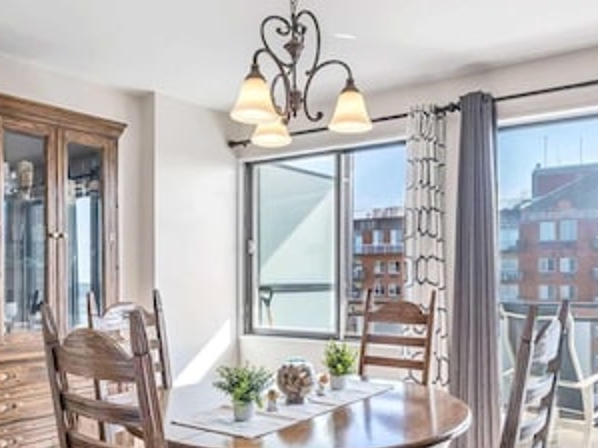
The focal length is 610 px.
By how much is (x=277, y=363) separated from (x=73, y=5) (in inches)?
110

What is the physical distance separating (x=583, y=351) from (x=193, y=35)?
2818 millimetres

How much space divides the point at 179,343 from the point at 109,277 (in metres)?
0.85

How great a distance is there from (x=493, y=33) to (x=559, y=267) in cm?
138

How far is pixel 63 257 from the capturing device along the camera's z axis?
11.7ft

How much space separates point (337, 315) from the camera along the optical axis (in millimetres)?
4526

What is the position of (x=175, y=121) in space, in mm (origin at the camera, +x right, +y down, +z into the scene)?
(-882, -720, 4540)

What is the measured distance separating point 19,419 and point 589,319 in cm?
318

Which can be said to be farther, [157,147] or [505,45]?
[157,147]

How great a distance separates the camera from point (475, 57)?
3.66m

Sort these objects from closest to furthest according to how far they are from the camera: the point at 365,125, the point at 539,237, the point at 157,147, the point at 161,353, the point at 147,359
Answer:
the point at 147,359 → the point at 365,125 → the point at 161,353 → the point at 539,237 → the point at 157,147

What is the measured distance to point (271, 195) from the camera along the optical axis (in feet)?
16.3

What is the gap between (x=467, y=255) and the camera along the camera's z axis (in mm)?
3654

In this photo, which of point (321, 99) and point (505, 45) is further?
point (321, 99)

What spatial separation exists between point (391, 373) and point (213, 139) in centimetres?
222

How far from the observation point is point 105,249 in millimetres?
3832

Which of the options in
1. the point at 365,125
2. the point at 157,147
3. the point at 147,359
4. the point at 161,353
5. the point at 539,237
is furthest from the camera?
the point at 157,147

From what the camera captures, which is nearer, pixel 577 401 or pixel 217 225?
pixel 577 401

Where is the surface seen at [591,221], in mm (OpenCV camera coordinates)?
(1693, -10, 3498)

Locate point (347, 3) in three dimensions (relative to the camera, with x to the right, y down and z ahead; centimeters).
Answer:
(23, -102, 298)

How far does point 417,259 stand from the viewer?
151 inches

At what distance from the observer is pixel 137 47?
3583 mm

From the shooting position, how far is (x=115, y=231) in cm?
389
